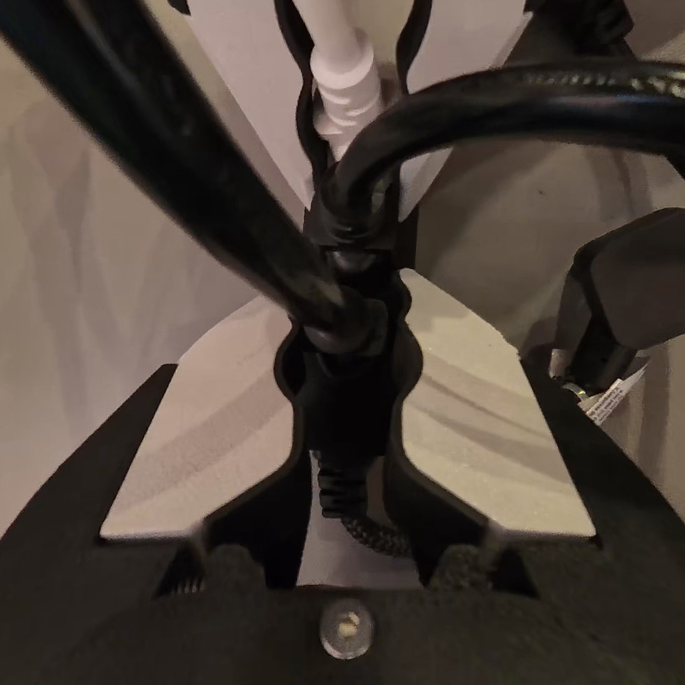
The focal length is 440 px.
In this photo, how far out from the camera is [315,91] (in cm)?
11.0

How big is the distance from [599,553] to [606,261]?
85 mm

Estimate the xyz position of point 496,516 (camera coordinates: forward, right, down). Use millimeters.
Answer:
(65, 22, 25)

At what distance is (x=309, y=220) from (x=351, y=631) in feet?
0.289

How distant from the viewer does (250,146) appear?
0.572 feet

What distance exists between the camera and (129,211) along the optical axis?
0.177 meters

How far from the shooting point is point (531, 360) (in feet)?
0.533

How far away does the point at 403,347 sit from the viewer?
10.4 centimetres

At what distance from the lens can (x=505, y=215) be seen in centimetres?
16.4

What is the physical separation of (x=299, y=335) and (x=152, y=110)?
71 mm

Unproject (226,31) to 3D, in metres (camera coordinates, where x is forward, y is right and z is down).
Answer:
(0.090, -0.024, -0.066)

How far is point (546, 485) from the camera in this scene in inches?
2.72

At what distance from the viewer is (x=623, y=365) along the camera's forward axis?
0.127 m

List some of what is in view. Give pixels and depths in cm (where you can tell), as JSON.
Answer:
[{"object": "braided black cable", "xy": [370, 529]}, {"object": "loose black plug", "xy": [645, 283], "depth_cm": 11.8}, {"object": "black power strip", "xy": [405, 248]}]

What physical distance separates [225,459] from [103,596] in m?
0.023
